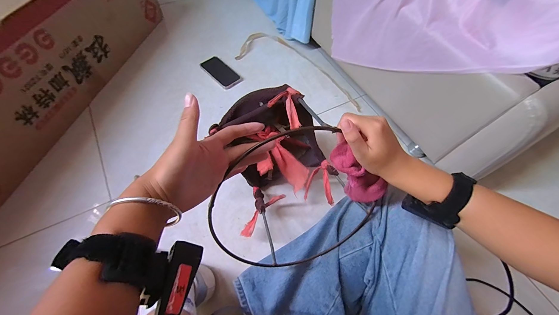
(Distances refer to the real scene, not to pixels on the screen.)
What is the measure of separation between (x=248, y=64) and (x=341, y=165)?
64.8 cm

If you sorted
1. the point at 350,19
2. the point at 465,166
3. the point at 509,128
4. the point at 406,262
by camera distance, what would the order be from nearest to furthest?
the point at 406,262
the point at 509,128
the point at 465,166
the point at 350,19

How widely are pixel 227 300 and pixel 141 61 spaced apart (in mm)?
819

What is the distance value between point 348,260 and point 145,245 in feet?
1.191

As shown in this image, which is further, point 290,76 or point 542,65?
point 290,76

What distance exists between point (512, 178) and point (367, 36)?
61.0cm

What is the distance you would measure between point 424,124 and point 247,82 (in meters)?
0.552

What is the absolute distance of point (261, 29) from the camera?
0.961 metres

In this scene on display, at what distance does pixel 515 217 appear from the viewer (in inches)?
10.46

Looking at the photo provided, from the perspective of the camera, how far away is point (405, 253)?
0.407 m

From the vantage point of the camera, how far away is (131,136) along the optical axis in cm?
68.2

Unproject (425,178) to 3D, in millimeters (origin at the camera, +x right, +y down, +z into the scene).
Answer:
(189, 28, 306)

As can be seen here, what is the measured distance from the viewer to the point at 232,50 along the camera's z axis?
890 millimetres

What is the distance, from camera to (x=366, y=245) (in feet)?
1.423

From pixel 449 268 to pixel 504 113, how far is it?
1.060ft

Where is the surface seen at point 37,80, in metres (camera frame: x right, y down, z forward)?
(-0.574, -0.182, 0.559)

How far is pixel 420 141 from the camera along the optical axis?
657 millimetres

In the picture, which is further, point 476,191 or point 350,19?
point 350,19

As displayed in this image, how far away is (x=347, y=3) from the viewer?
64.6cm

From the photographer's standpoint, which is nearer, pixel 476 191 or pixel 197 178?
pixel 197 178

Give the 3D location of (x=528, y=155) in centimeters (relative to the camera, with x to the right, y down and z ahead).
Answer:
(76.1, -0.7, 72.0)

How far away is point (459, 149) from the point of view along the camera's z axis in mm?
559

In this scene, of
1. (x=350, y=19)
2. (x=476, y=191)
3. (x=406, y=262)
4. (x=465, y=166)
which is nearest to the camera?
(x=476, y=191)
